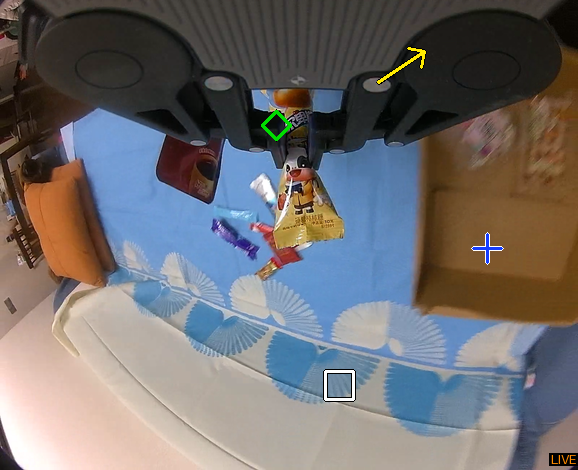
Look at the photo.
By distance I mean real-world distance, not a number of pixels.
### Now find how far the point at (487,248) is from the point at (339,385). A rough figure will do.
41 cm

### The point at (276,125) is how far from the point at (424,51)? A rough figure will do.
6 cm

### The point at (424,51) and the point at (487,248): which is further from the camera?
the point at (487,248)

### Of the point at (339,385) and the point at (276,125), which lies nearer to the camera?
the point at (276,125)

